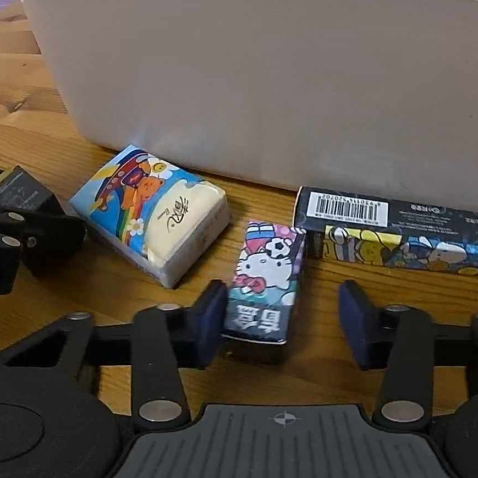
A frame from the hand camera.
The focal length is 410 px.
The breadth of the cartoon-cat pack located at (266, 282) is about 2.5 centimeters.
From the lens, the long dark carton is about 16.4 centimeters away.
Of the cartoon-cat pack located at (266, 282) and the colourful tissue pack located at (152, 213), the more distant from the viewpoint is the colourful tissue pack.
